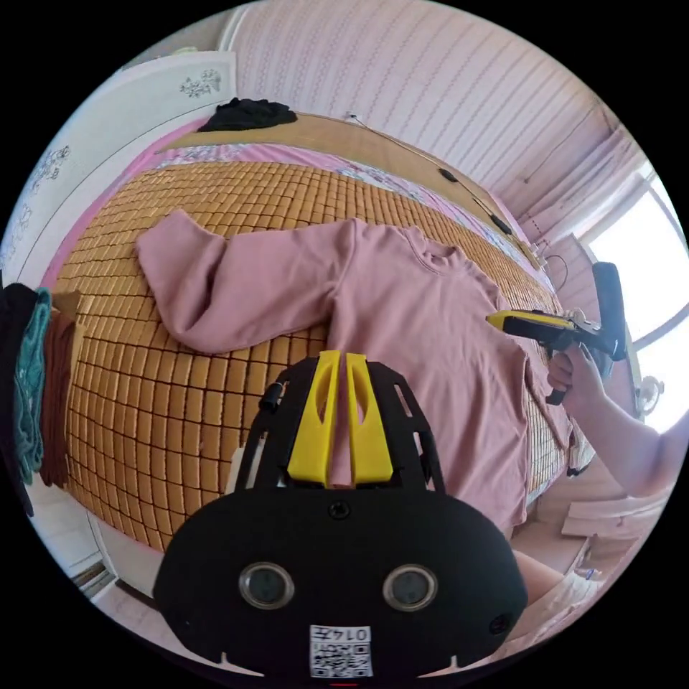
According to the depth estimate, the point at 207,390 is 7.6 in from the camera.
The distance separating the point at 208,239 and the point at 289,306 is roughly 6.7 in.
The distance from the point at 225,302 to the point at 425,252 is 15.4 in.
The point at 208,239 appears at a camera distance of 9.0 in.
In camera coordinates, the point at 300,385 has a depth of 3.6 in.
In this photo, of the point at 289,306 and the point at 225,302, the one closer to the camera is the point at 225,302.
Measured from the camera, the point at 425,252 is 15.2 in away.
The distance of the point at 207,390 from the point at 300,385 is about 6.8 in.
